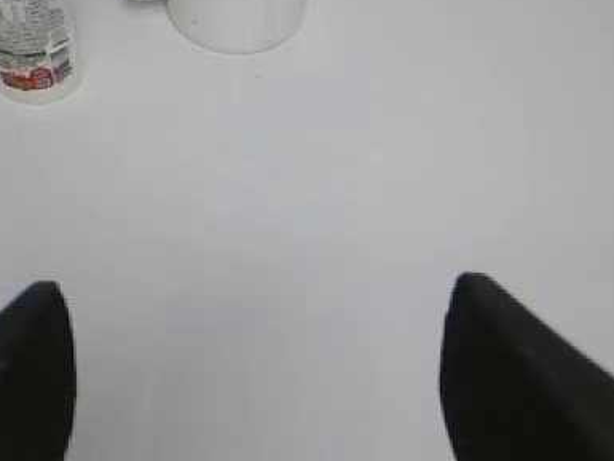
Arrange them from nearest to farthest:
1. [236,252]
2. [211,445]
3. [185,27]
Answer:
[211,445] < [236,252] < [185,27]

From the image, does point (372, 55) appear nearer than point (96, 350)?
No

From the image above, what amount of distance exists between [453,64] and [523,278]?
15.1 cm

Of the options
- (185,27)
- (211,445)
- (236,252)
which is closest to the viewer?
(211,445)

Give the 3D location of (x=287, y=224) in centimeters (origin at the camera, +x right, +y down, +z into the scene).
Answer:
(-1.0, -0.3, 40.9)

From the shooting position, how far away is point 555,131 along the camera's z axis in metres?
0.464

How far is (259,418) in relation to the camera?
0.353 meters

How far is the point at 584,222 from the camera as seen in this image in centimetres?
43.0

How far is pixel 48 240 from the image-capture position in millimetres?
389

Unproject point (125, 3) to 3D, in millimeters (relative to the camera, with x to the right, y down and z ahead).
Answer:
(-116, -145, 488)

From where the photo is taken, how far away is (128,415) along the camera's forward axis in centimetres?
34.7

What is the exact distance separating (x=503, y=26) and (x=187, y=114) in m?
0.218

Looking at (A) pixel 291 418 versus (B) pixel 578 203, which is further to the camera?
(B) pixel 578 203

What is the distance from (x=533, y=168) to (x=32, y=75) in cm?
28.2

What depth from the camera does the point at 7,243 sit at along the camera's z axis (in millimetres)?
385

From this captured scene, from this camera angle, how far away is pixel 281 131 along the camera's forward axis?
0.443 m

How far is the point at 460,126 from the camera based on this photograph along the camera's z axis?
0.459 metres

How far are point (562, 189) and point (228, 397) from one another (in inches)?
8.63

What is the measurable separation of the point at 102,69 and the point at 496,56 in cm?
24.4

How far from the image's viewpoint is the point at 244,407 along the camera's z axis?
355 millimetres

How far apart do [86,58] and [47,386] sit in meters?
0.388

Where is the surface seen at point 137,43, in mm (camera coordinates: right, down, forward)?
(-104, -114, 470)

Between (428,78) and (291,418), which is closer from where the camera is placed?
(291,418)
